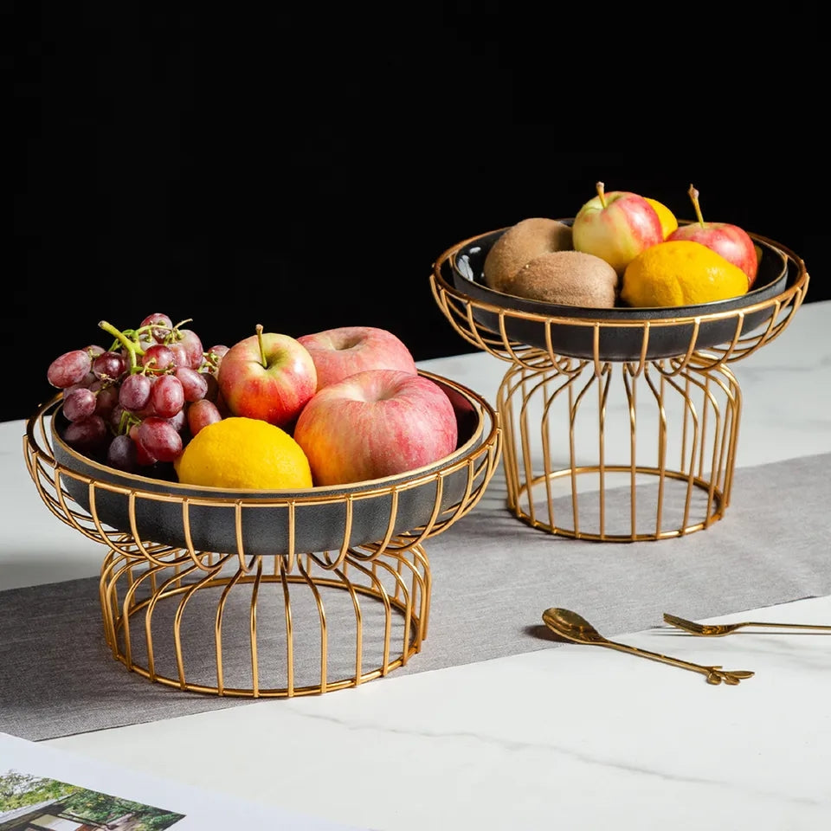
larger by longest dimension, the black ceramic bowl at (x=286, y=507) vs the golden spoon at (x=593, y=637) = black ceramic bowl
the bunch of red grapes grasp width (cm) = 9.4
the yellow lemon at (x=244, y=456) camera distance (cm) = 108.2
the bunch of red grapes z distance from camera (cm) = 110.6
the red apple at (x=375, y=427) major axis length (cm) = 8.5
